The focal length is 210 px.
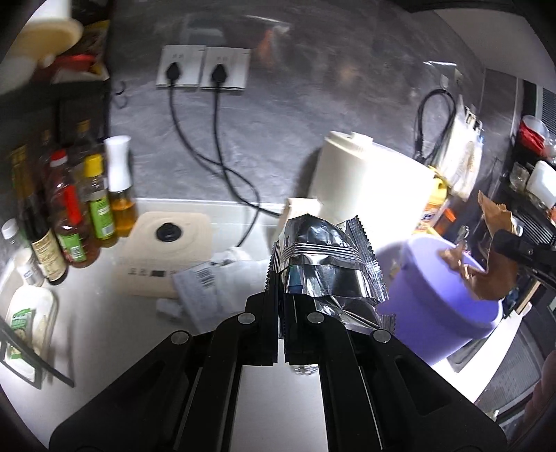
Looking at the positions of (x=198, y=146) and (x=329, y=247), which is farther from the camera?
(x=198, y=146)

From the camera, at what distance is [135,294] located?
0.263m

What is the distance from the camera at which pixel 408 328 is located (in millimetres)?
203

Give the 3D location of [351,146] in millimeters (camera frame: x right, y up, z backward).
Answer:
(112, 115, -293)

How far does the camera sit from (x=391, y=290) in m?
0.262

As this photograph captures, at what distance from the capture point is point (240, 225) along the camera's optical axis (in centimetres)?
49.9

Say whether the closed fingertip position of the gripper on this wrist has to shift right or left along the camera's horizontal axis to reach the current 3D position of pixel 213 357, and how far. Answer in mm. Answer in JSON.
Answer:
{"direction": "left", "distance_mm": 20}

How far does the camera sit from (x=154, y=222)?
39.8cm

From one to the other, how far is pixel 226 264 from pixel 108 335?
0.219 m

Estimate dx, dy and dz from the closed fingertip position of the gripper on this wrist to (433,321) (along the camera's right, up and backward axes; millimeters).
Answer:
(169, -71, -37)

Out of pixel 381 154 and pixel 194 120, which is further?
pixel 194 120

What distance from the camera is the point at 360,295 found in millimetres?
103

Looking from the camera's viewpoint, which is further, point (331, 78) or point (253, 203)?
point (253, 203)

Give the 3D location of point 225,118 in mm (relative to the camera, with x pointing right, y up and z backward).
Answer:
(-104, 208, -381)

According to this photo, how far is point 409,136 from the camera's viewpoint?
48.5 centimetres

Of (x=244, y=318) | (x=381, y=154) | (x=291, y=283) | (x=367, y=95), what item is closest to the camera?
(x=244, y=318)

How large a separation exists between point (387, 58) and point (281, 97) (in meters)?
0.301

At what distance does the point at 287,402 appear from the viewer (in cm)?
19.5

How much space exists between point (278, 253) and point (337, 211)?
0.233 m

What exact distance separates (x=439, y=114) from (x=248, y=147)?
59.0cm

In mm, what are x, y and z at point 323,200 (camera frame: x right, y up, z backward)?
(79, 39, -360)

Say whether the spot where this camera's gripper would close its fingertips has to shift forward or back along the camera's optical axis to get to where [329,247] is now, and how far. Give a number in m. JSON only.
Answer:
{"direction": "back", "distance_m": 0.019}

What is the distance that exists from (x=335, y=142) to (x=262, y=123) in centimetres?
16.2

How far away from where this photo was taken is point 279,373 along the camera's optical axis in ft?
0.756

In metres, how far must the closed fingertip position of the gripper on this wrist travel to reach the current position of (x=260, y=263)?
0.201

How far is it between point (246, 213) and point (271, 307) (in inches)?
16.55

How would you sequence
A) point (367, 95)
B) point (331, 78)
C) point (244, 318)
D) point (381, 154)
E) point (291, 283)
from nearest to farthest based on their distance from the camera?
point (244, 318) → point (291, 283) → point (381, 154) → point (331, 78) → point (367, 95)
